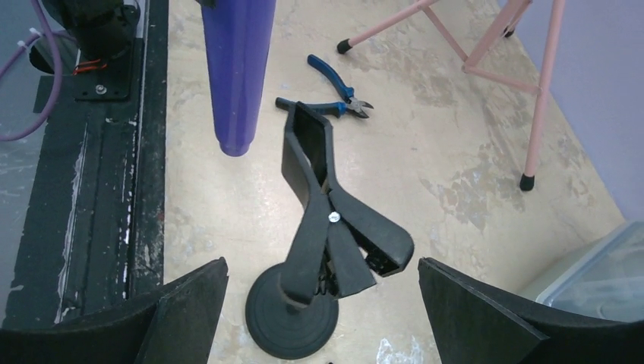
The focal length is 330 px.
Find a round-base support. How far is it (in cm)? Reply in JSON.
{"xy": [292, 331], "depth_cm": 37.1}
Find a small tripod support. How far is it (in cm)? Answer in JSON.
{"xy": [323, 274], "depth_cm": 11.8}
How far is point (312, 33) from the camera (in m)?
0.606
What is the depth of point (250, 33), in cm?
16.3
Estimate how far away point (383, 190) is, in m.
0.486
